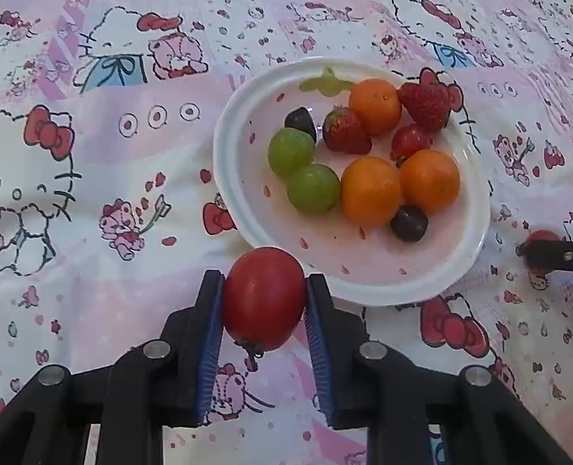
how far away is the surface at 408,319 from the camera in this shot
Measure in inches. In camera coordinates, the surface at 408,319 has a depth of 8.1 inches.
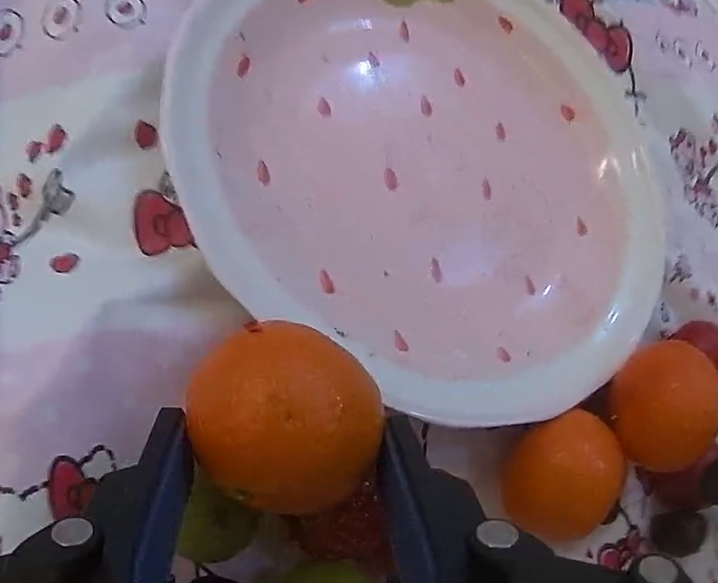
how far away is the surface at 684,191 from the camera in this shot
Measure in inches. In camera coordinates, the surface at 684,191 has a depth of 9.9 inches.
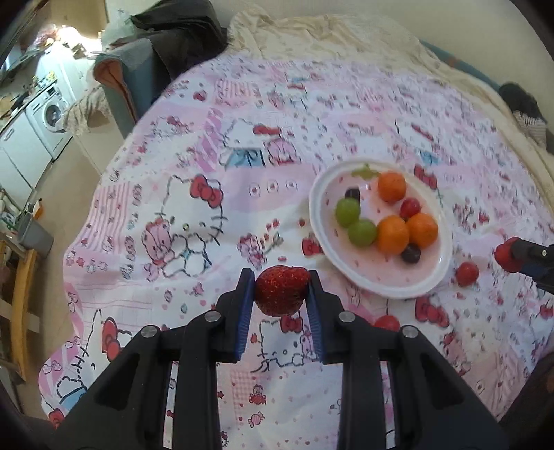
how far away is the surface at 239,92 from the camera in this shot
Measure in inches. In camera coordinates, the surface at 239,92 has a depth of 15.1 inches.
